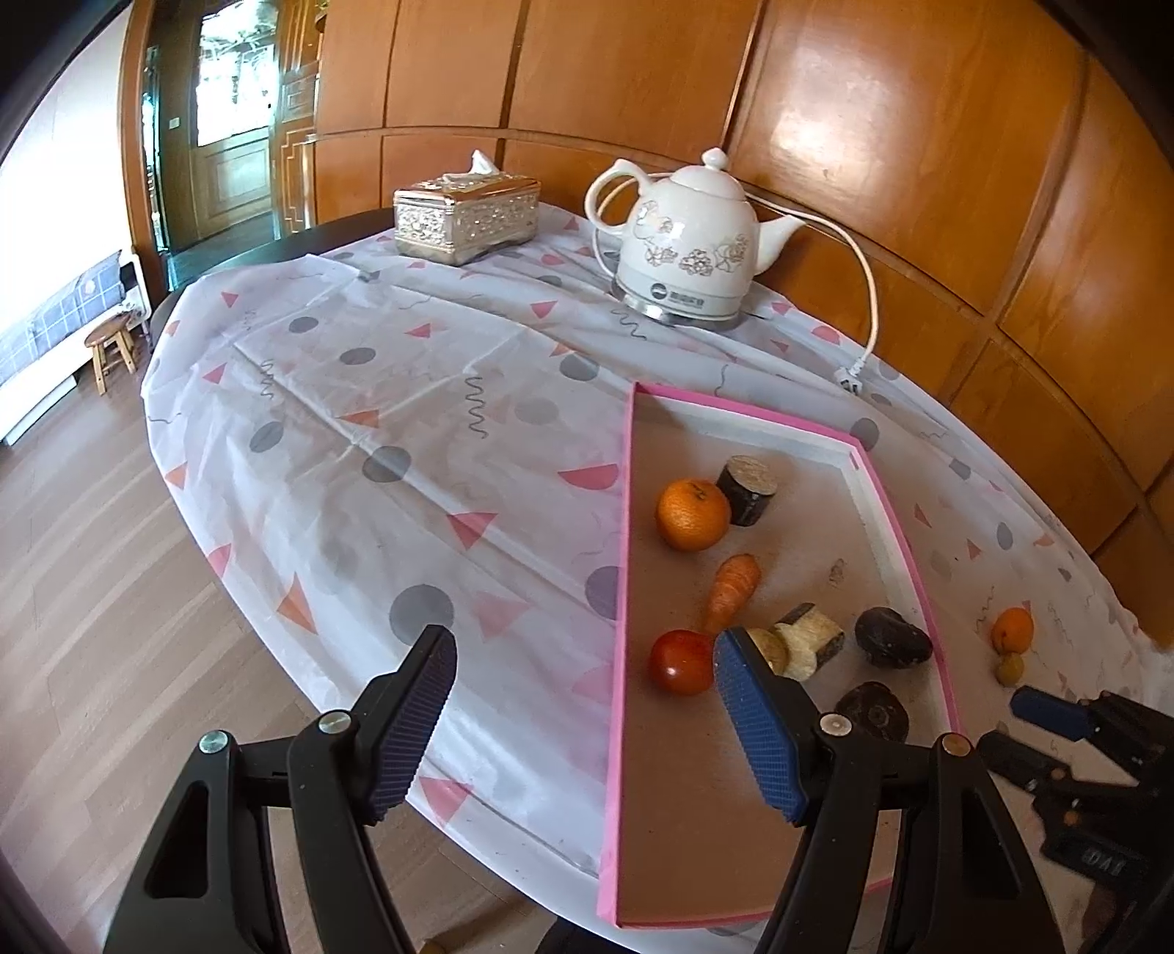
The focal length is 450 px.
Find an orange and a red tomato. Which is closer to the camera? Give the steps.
Orange: pixel (690, 508), depth ~ 22.2 cm
Red tomato: pixel (682, 654), depth ~ 17.8 cm
Depths: 17.8 < 22.2
Closer to the camera: red tomato
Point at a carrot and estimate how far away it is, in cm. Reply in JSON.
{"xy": [735, 581], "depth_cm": 21.2}
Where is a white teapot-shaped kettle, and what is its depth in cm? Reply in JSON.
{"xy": [695, 246], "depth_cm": 37.9}
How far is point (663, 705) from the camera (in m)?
0.18
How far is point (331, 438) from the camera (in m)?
0.26
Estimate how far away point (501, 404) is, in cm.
30.8
